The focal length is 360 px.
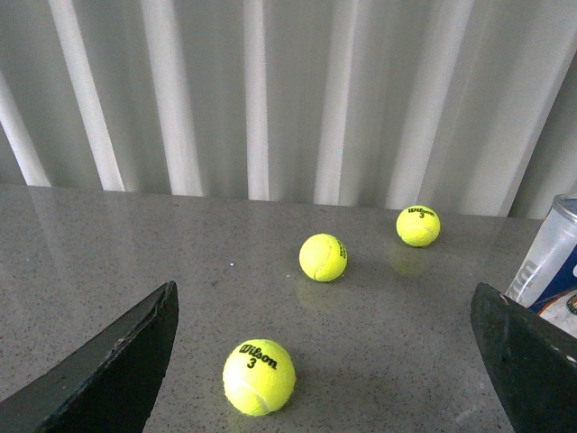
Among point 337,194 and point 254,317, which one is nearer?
point 254,317

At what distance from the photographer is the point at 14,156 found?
69.7cm

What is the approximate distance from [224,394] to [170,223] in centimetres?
35.1

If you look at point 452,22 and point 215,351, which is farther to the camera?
point 452,22

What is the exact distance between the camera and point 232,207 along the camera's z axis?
0.692m

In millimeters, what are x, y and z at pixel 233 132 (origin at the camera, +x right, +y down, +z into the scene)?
(-100, -166, 666)

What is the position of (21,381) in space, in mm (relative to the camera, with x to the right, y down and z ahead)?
(-270, 161, 361)

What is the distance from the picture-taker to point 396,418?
34.9 centimetres

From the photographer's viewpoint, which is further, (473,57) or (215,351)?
(473,57)

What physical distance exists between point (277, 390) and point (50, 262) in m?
0.404

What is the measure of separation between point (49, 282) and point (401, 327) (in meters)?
0.471

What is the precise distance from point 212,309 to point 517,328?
1.364ft

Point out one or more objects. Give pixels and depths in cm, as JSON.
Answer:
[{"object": "ball", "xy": [259, 377], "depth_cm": 31.4}, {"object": "can", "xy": [552, 266], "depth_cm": 32.0}]

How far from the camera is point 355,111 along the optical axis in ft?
1.999

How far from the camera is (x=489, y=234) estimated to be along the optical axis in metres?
0.659

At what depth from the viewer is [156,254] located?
55.2 centimetres

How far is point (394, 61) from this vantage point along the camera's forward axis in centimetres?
58.1

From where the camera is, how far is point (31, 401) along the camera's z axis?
0.059 m
